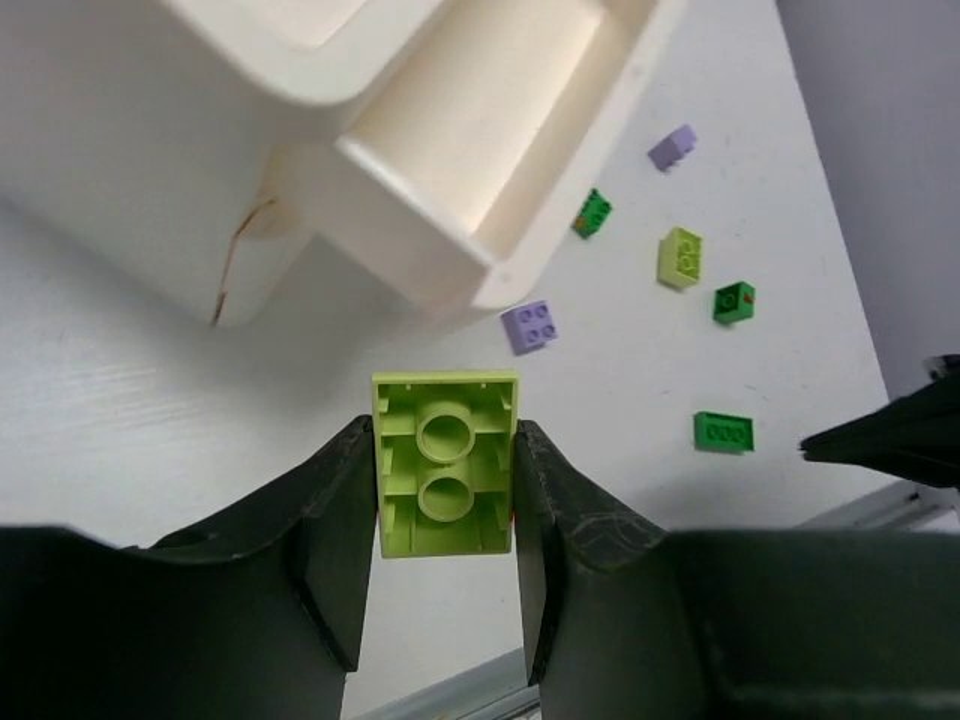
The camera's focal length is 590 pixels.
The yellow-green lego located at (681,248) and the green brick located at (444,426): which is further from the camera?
yellow-green lego
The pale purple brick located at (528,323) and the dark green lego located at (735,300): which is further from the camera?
dark green lego
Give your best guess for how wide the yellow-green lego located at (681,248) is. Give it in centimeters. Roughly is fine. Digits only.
4
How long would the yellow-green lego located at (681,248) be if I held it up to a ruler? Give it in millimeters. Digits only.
56
